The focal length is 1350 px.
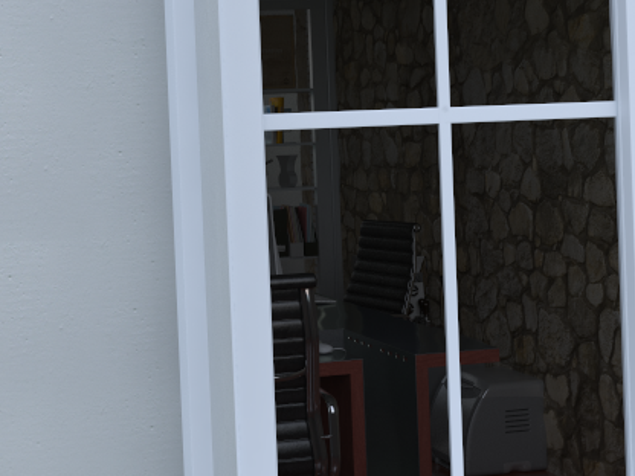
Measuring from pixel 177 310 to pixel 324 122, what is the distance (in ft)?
1.08

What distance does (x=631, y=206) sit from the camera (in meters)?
2.01

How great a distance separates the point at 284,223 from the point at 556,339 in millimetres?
2581

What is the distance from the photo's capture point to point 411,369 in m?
4.09

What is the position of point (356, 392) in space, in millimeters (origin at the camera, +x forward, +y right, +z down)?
(4004, 110, 451)

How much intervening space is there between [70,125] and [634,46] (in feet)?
2.69

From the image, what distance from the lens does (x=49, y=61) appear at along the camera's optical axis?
1.85m

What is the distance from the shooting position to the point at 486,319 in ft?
20.0

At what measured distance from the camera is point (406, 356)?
4118mm

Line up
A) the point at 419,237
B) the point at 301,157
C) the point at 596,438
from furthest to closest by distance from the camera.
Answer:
the point at 301,157, the point at 419,237, the point at 596,438

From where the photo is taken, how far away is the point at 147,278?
1.91 metres

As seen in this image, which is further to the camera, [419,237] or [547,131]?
[419,237]

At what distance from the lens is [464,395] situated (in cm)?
567

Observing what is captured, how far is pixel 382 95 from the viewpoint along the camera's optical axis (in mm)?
7101

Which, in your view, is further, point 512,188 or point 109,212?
point 512,188

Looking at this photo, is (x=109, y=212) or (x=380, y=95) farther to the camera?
(x=380, y=95)

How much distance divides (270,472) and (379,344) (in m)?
2.48

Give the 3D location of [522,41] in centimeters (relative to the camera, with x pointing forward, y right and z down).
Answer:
(560, 83, -80)

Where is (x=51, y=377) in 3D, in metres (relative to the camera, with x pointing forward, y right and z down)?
(1.88, -0.37, 0.20)

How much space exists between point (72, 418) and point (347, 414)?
2212mm

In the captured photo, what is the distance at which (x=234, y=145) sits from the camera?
1817 mm

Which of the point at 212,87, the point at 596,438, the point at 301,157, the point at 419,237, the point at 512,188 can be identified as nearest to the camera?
the point at 212,87

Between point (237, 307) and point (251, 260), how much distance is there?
67 mm
